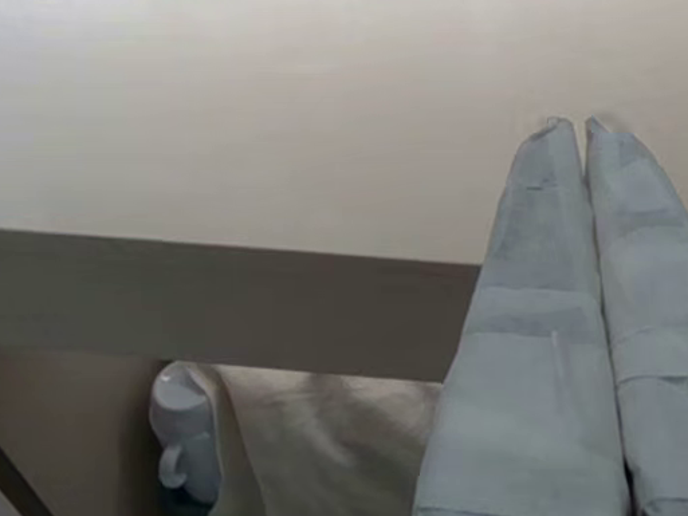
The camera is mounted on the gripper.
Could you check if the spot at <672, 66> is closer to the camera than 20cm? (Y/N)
N
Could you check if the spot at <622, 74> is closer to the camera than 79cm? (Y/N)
Y
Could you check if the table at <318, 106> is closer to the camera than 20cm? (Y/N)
N
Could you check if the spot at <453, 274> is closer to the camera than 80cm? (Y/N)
Y
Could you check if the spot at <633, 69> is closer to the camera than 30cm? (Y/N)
N
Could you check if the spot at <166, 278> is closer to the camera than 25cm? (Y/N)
N
